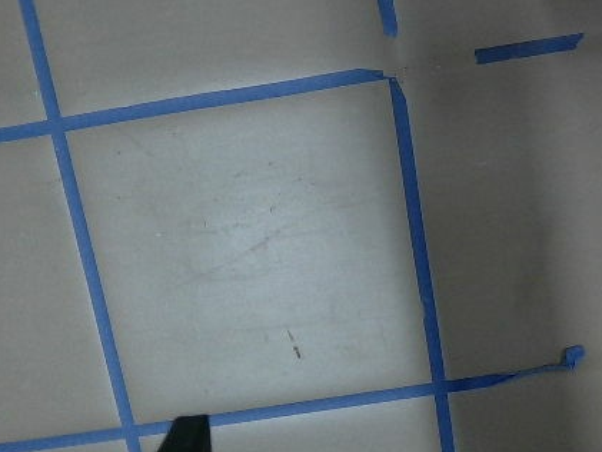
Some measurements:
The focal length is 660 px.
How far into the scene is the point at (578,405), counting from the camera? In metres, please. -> 0.497 m.
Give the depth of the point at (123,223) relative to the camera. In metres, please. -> 0.495 m.
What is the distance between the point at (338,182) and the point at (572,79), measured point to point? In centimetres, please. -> 17.8 cm.
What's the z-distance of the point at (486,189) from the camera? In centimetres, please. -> 46.3 cm.
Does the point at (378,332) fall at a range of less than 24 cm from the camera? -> No.
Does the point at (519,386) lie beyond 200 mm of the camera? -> Yes.
